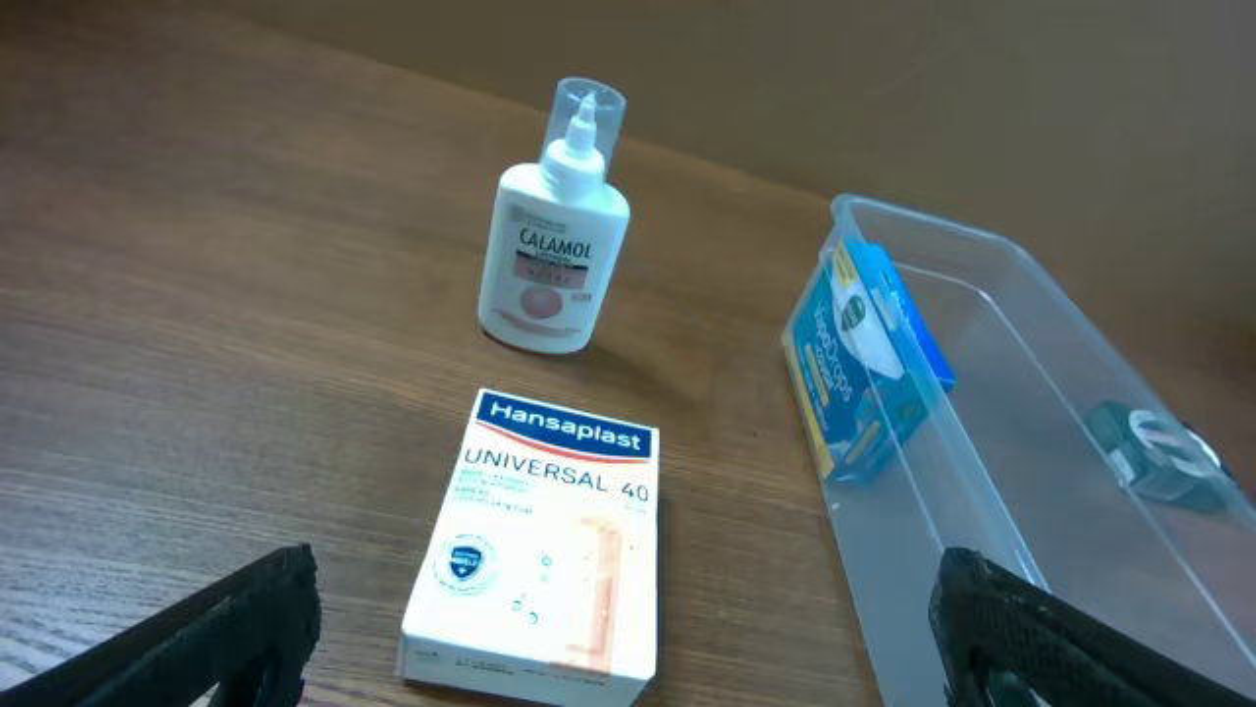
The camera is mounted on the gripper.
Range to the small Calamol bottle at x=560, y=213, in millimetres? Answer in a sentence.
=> The small Calamol bottle at x=560, y=213 sits 287 mm from the camera.
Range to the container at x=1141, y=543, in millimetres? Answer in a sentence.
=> The container at x=1141, y=543 sits 288 mm from the camera.
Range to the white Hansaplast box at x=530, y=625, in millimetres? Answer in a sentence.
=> The white Hansaplast box at x=530, y=625 sits 203 mm from the camera.
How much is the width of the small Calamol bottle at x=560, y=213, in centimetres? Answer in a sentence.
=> The real width of the small Calamol bottle at x=560, y=213 is roughly 6.1 cm.
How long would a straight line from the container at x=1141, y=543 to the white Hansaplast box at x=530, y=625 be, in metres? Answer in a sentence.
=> The container at x=1141, y=543 and the white Hansaplast box at x=530, y=625 sit about 0.279 m from each other.
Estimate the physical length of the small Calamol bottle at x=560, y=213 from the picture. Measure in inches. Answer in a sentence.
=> The physical length of the small Calamol bottle at x=560, y=213 comes to roughly 5.4 in.
